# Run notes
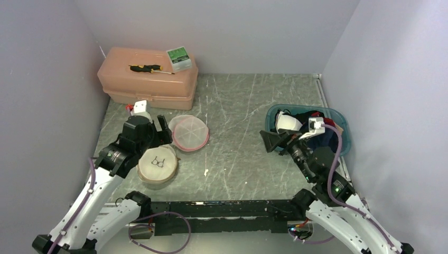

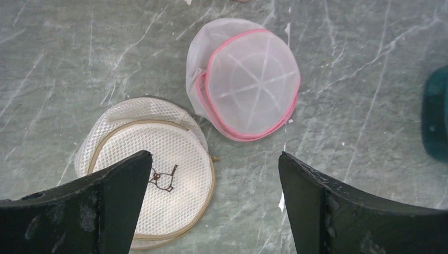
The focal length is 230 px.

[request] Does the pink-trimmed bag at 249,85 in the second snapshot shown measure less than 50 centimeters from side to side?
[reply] Yes.
